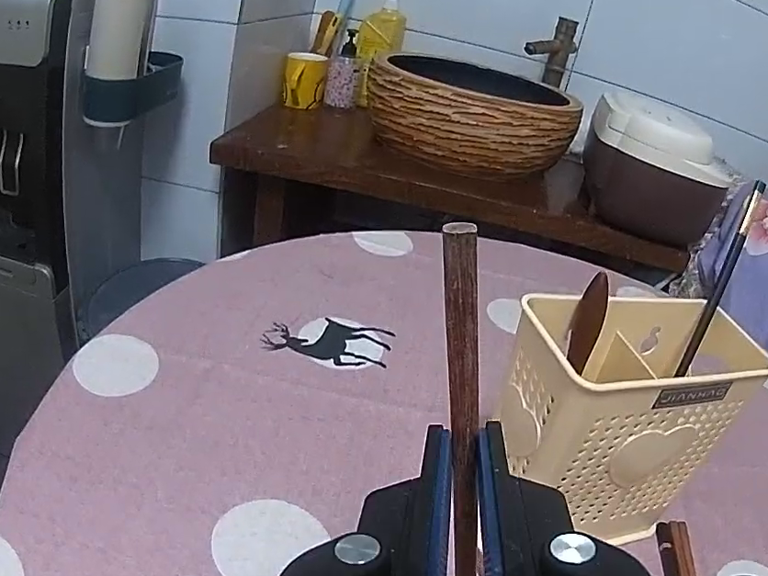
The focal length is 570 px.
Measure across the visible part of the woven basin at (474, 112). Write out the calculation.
True size ≈ 35.1 cm
Edge pixels: (363, 91), (567, 148)
Apparent size = √((567 - 363)² + (148 - 91)²) = 212 px
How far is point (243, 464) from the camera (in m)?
0.33
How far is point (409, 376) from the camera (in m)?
0.45
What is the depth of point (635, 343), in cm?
32.4
